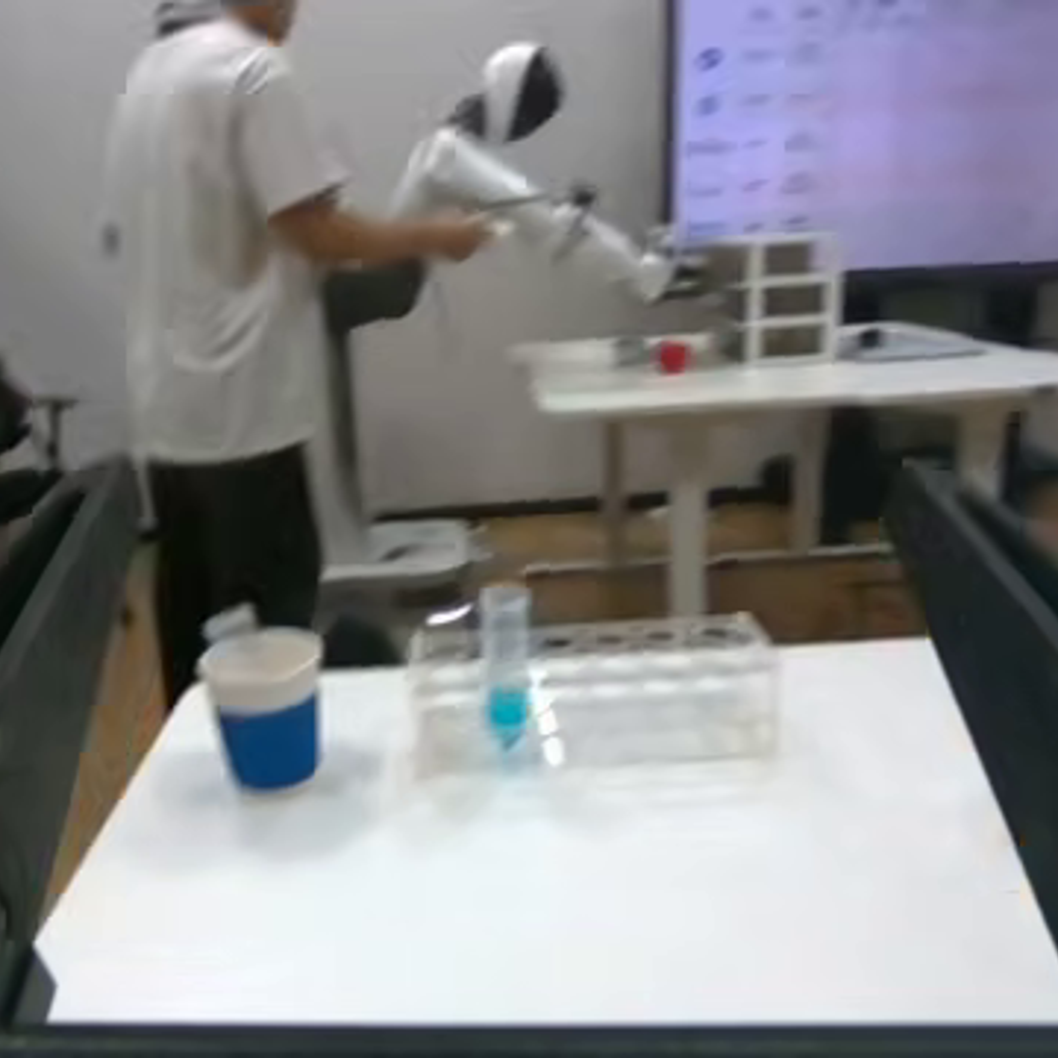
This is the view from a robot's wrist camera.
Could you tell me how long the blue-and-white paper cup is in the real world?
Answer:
3.9 inches.
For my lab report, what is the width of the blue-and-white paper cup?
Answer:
2.4 inches.
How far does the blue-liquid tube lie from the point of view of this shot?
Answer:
23.6 inches.
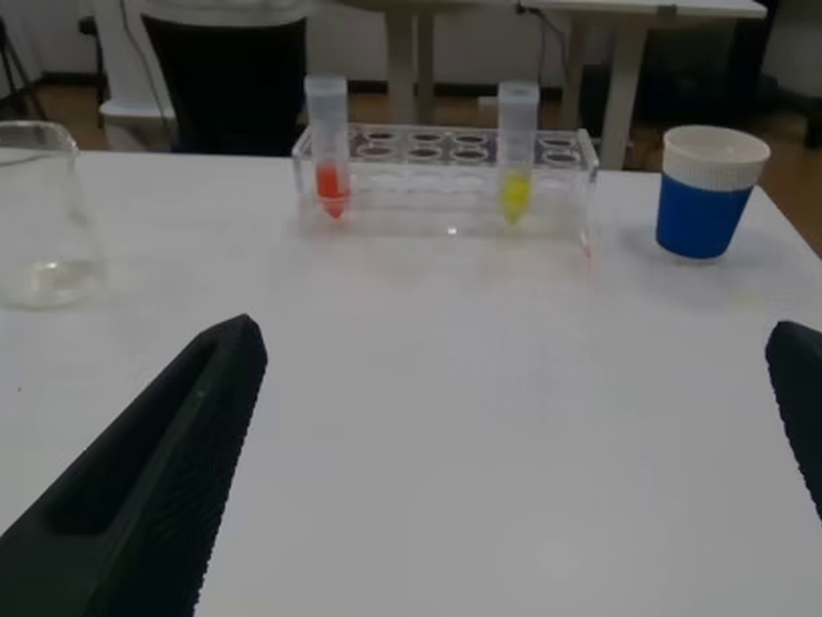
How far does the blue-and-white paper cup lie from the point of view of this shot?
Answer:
19.7 inches.
